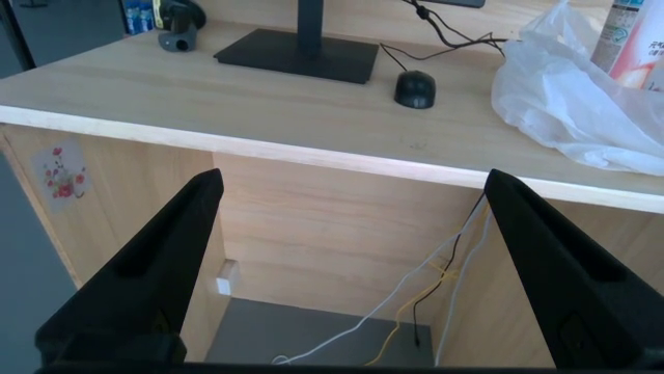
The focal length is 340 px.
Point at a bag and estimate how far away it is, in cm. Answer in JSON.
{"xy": [571, 94], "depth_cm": 33.2}
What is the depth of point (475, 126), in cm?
38.3
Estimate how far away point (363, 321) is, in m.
1.155
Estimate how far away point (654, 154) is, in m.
0.307
